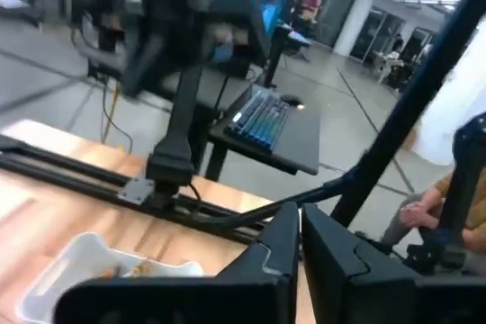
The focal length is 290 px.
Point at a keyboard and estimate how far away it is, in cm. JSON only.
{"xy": [258, 121], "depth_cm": 95.5}
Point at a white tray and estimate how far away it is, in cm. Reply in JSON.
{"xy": [86, 257], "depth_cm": 43.2}
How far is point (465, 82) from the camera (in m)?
3.437
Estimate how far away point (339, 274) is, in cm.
6.2
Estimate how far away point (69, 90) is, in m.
2.485
